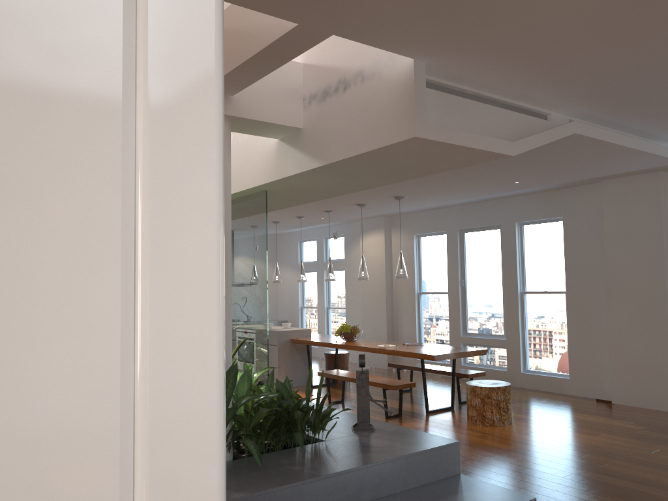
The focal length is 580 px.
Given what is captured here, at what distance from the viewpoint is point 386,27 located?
9.28 ft

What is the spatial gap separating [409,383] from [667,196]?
3.66 meters

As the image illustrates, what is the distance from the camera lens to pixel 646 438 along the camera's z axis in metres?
5.37

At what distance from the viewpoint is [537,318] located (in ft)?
26.4

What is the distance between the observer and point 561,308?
775 centimetres

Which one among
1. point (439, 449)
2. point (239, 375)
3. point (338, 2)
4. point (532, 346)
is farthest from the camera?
point (532, 346)

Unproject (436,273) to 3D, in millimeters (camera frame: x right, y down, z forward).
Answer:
(1703, 386, 9648)

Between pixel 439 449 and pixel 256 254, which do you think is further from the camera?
pixel 256 254

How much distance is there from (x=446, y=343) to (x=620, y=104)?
585 centimetres

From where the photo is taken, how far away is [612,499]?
3857mm

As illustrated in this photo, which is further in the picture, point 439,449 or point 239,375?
point 239,375

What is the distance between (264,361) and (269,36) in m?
2.70

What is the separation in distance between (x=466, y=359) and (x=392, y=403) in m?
2.28

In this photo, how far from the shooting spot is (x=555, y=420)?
6129mm

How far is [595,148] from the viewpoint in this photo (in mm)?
4659

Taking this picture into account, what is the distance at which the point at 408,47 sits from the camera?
3.07m

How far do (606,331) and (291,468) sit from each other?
520 centimetres

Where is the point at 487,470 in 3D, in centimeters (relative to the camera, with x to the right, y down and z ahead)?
(120, 171, 452)

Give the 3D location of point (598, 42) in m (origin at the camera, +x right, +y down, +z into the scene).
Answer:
(1.40, -1.10, 3.05)

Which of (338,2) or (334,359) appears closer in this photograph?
(338,2)

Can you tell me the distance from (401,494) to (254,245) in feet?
7.72

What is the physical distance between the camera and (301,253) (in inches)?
505

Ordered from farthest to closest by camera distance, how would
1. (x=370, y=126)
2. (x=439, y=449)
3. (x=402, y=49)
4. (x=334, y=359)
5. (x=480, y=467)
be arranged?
(x=334, y=359)
(x=480, y=467)
(x=439, y=449)
(x=370, y=126)
(x=402, y=49)
